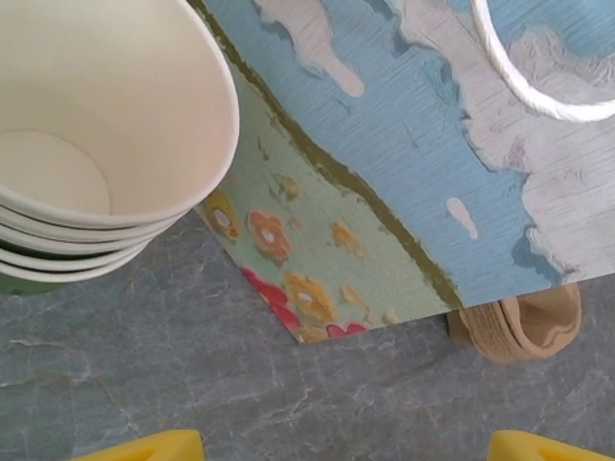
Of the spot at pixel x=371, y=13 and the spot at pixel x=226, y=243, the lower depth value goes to the spot at pixel x=371, y=13.
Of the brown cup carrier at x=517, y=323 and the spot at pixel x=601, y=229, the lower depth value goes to the spot at pixel x=601, y=229.
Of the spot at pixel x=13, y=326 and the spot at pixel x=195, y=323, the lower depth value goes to the spot at pixel x=13, y=326.
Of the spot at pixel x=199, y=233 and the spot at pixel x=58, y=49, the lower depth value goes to the spot at pixel x=58, y=49.
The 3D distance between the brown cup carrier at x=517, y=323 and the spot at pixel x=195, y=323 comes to 225 millimetres.
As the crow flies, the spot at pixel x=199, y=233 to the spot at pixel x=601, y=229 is 239 millimetres.
